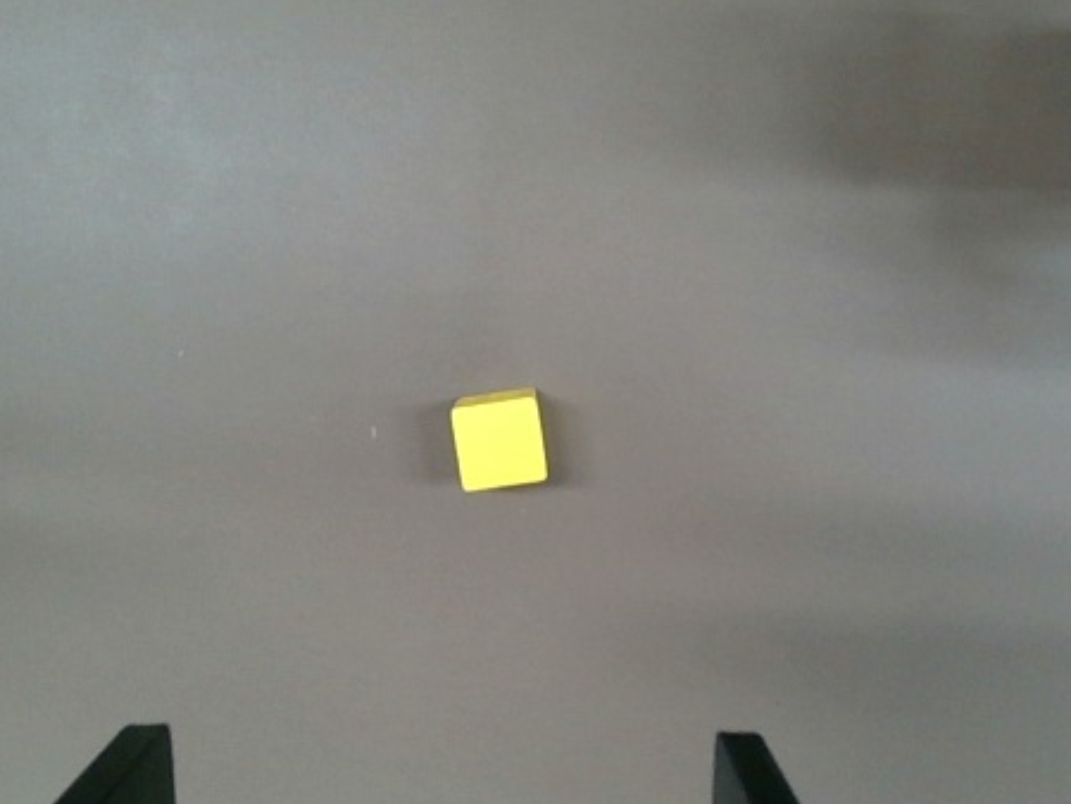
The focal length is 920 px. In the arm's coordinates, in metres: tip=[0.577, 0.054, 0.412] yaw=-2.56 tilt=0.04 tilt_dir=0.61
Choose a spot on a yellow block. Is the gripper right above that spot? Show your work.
Yellow block: at (500, 441)
Spot straight below the gripper: (515, 450)
Error right in the image ≈ -0.008 m
Error up in the image ≈ 0.005 m
Image right, in the arm's axes = (cos(yaw), sin(yaw)) = (cos(-2.56), sin(-2.56)) = (-0.836, -0.549)
Image up, in the arm's axes = (-sin(yaw), cos(yaw)) = (0.549, -0.836)
Move = error right × image right + error up × image up = -0.008 × (-0.836, -0.549) + 0.005 × (0.549, -0.836) = (0.009, 0.000) m
Target = tip + move = (0.577, 0.054) + (0.009, 0.000) = (0.586, 0.054) m
Distance to move = √(0.009² + 0.000²) = 0.009 m
Lined up (within 0.02 m)? 0.009 < 0.02, so yes
